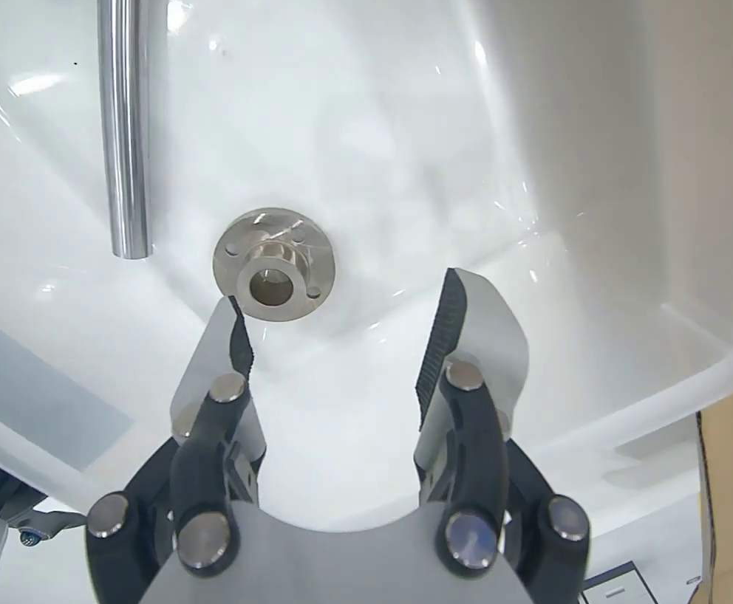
Pick the nearer of the point at (417,115) and the round flange at (275,274).
Answer:
The point at (417,115) is nearer the lens.
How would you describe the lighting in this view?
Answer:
Bright, with shiny reflections
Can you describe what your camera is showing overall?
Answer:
My two gripper fingers are open over a glossy white container. Inside it are a round metal flange with holes and a raised hollow centre, and a shiny metal rod or tube. Some brown material is visible at the right edge.
How far is the point at (22,142) located from the round flange at (275,274)? No need to be exact.
Answer:
Roughly 12 cm.
Which one is farther, camera-wise: the point at (169,245) or the polished steel rod at (127,111)?
Answer:
It's the point at (169,245).
What distance separates the point at (263,309) from the camera? No need to be exact.
Answer:
Roughly 17 cm from the viewpoint.
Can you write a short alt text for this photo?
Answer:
A robot gripper with open fingers reaches towards metal parts in a glossy white container.
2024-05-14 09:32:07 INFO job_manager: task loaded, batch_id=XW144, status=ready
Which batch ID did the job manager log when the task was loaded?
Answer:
The logged batch ID is XW144.
